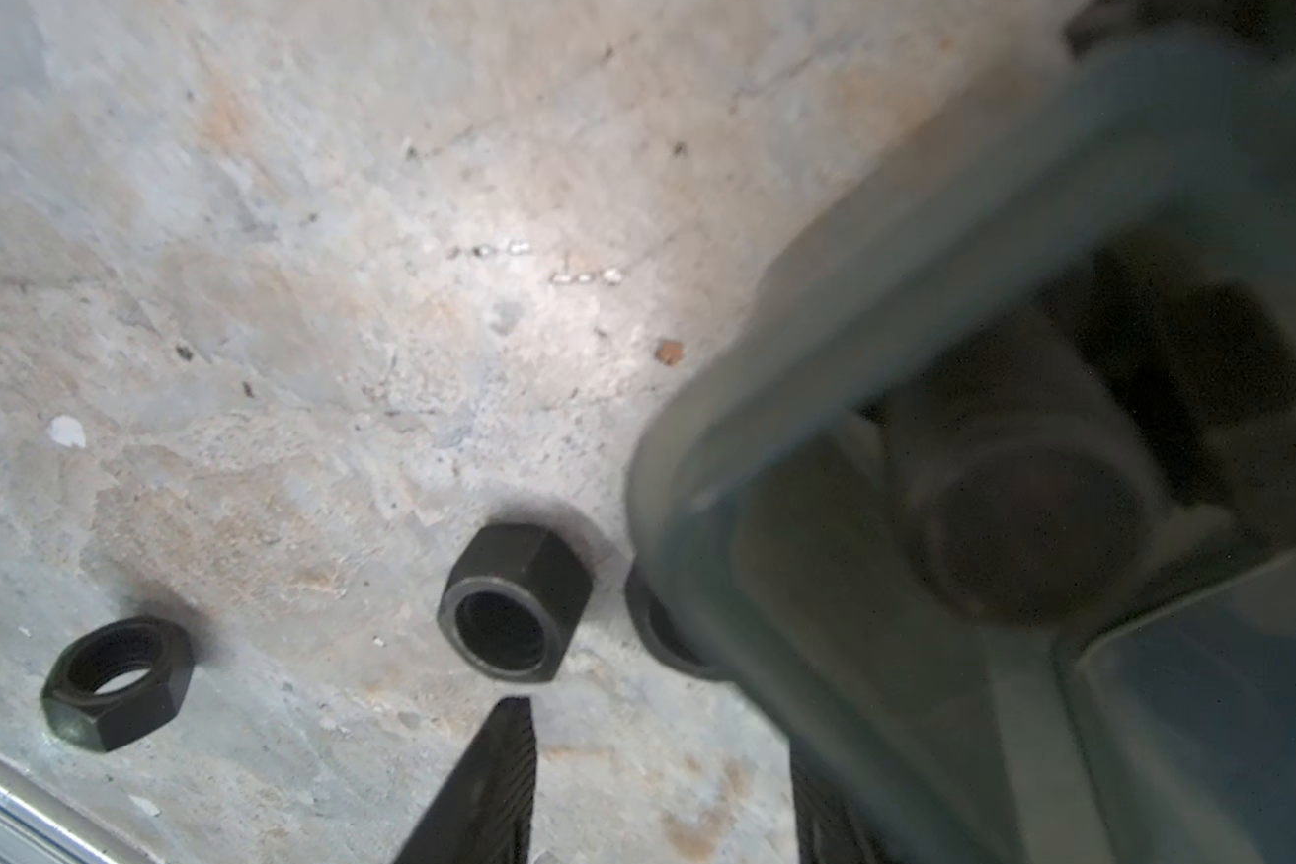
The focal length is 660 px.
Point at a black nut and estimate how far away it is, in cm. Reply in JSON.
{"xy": [98, 719], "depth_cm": 12.3}
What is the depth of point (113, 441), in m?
0.124
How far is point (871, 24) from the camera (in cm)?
7.1
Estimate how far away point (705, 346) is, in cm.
9.0
